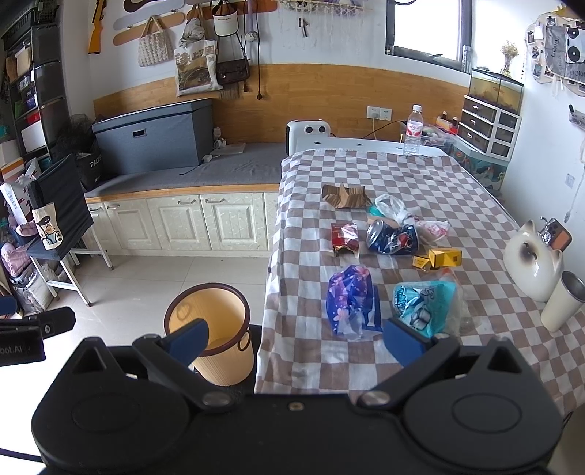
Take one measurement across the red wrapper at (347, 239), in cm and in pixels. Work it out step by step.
Real size ≈ 5.2 cm
Edge pixels: (331, 240), (358, 239)
Apparent size = √((358 − 331)² + (240 − 239)²) = 27 px
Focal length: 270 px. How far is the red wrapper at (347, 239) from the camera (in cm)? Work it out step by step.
Distance = focal length × real size ÷ apparent size = 270 × 5.2 ÷ 27 = 52.0 cm
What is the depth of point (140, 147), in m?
1.321
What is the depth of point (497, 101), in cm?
95.8
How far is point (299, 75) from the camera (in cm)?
140.8
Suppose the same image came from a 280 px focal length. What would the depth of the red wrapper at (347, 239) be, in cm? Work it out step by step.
Distance = focal length × real size ÷ apparent size = 280 × 5.2 ÷ 27 = 53.9 cm
